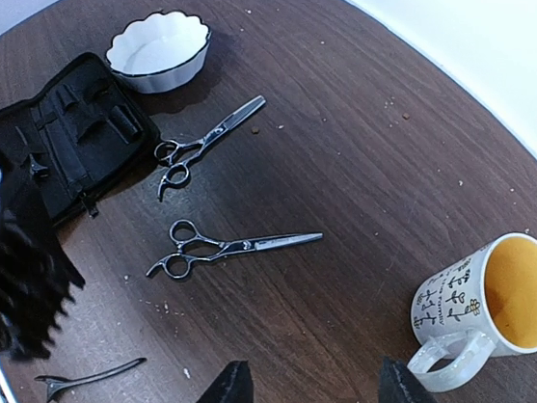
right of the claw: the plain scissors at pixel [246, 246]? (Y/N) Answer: N.
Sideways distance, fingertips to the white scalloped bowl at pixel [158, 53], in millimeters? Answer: Around 212 millimeters to the left.
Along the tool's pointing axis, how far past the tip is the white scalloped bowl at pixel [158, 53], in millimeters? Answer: 370 millimeters more.
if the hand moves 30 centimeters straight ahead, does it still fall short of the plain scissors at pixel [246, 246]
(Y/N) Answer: N.
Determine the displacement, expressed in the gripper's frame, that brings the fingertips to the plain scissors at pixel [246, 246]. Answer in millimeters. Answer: Go 62 millimeters to the left, 71 millimeters down and 194 millimeters forward.
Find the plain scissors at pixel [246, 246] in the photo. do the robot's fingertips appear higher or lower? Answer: The robot's fingertips are lower in the photo.
